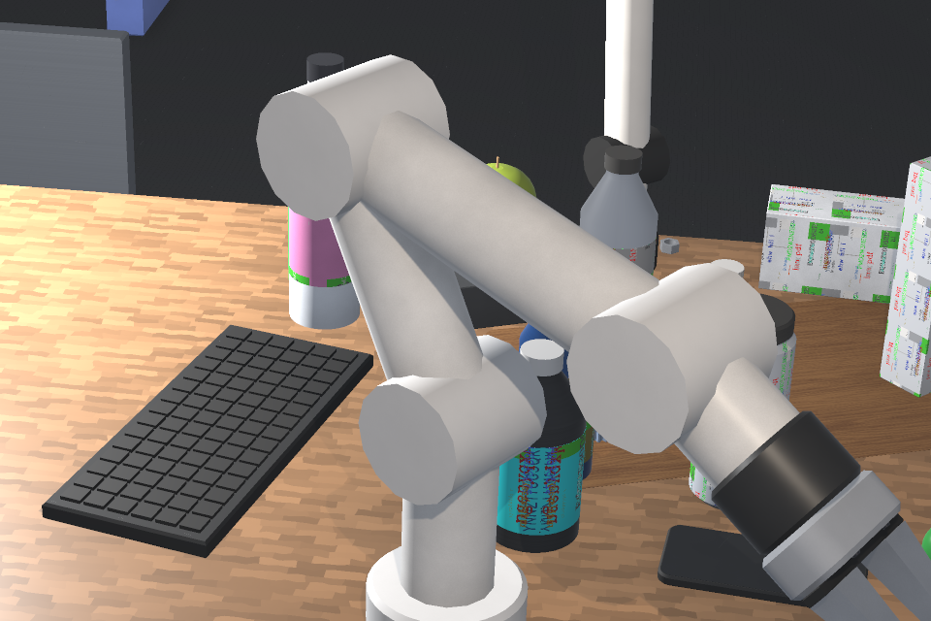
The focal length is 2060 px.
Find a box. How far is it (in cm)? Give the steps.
Position in the image: (830, 244)
Edge pixels: (825, 295), (837, 191)
Span in pixels = sqrt((837 - 825)^2 + (295 - 191)^2) = 105 px
Physical span ≈ 9.5 cm
Distance = focal length * physical span / span in pixels = 2060 * 9.5 / 105 = 186.4 cm
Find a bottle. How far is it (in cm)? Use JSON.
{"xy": [545, 467], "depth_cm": 142.3}
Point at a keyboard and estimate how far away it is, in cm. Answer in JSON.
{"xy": [209, 441], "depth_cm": 154.3}
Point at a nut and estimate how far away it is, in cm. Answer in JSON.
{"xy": [669, 245], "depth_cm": 189.3}
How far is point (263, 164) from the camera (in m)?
1.274
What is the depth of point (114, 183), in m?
3.144
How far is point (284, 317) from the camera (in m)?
1.760
